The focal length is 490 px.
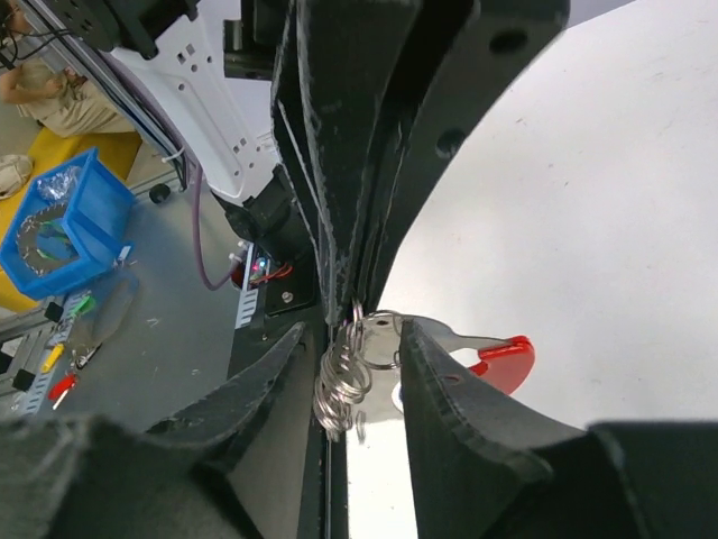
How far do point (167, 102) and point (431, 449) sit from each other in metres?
0.437

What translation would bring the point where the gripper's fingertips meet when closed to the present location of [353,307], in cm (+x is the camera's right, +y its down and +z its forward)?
(-0.1, -0.6, 1.9)

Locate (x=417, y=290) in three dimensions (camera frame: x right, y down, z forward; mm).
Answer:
(64, 23, 528)

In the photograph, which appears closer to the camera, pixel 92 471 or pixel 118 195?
pixel 92 471

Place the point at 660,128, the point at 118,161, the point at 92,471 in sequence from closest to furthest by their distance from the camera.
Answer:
the point at 92,471 < the point at 660,128 < the point at 118,161

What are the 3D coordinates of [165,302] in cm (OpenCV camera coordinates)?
(-28.5, 4.9, 71.2)

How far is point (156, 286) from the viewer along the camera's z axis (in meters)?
0.744

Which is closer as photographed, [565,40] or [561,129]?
[561,129]

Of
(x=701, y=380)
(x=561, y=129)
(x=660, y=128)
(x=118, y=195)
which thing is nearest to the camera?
(x=701, y=380)

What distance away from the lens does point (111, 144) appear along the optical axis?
2575 mm

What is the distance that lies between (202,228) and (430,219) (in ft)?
1.295

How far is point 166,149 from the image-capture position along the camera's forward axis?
874mm

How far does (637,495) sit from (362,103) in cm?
9.9

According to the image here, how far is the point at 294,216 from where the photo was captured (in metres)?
0.628

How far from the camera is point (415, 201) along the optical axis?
0.143 metres

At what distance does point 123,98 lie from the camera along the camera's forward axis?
2.608ft

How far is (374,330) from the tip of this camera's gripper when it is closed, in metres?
0.026

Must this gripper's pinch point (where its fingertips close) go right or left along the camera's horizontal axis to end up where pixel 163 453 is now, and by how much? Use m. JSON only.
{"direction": "left", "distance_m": 0.016}

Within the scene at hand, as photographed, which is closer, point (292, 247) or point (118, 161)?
point (292, 247)

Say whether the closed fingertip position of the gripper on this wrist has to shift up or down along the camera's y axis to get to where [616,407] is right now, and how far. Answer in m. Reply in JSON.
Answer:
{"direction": "down", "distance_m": 0.089}

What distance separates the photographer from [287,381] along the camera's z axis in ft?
0.322

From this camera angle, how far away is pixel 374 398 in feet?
0.635

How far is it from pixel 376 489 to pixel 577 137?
0.441 metres

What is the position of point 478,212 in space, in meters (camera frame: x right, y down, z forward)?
(0.137, -0.065, 0.556)

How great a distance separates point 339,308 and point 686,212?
0.425 meters

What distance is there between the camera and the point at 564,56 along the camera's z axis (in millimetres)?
653

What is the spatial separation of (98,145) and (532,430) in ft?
9.564
